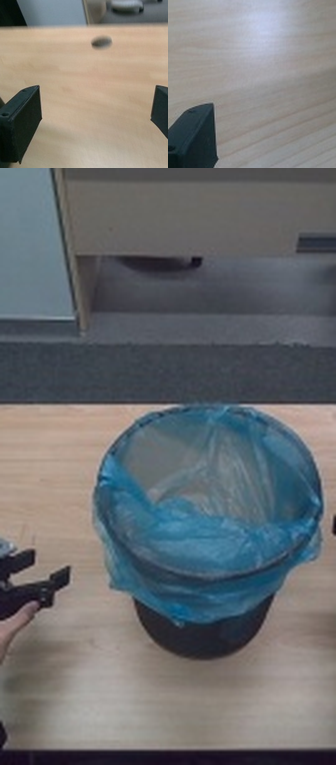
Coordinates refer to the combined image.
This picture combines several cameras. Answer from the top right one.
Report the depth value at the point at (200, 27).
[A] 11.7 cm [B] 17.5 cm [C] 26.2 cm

[C] 26.2 cm

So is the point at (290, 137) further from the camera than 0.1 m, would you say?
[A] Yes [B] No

[A] Yes

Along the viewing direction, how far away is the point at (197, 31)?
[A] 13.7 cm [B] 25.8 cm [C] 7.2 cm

[B] 25.8 cm

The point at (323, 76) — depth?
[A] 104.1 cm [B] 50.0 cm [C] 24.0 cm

[C] 24.0 cm

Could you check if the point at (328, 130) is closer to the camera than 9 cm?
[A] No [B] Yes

[A] No

